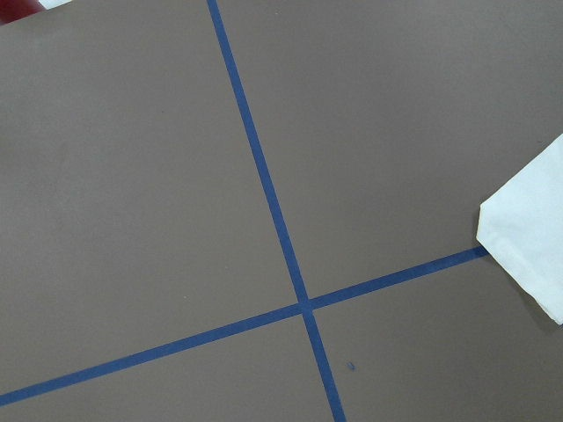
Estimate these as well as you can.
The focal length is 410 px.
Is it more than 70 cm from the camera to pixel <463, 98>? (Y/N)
N
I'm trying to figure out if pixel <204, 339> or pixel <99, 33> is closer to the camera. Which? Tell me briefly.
Looking at pixel <204, 339> and pixel <99, 33>, the camera sits closer to pixel <204, 339>.
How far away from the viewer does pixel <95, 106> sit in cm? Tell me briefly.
Relative to the camera, pixel <95, 106> sits at a depth of 42.8 cm.
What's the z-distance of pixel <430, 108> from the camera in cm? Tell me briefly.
The depth of pixel <430, 108> is 39.7 cm.
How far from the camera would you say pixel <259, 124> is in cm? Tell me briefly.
In this image, the depth of pixel <259, 124> is roughly 40.9 cm.
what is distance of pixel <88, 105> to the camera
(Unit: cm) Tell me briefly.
Pixel <88, 105> lies at roughly 42.9 cm from the camera.
